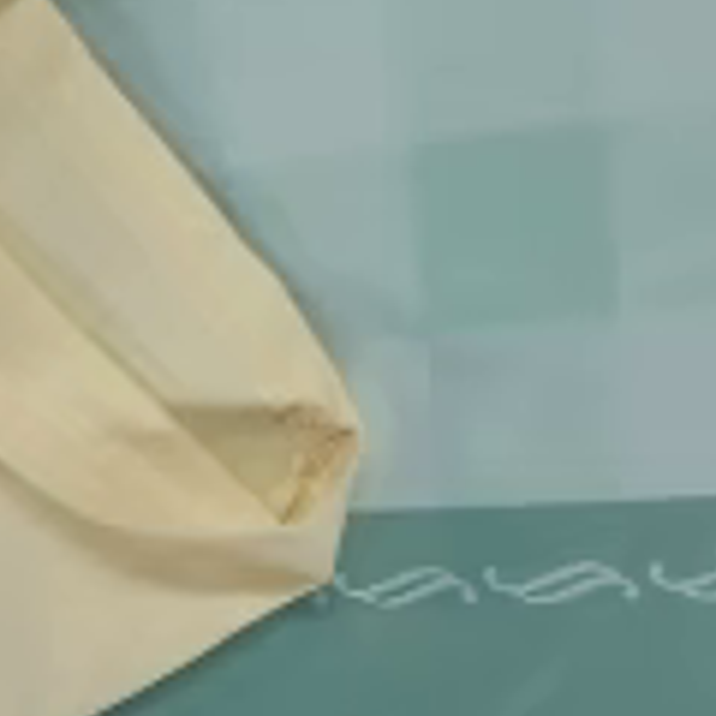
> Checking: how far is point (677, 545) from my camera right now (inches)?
11.9 in
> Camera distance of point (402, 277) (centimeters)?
30.3 cm
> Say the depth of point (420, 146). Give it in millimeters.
297 mm
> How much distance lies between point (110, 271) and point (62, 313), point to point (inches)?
0.6 in
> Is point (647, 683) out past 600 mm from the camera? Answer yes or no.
no
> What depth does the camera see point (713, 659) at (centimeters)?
30.5 cm
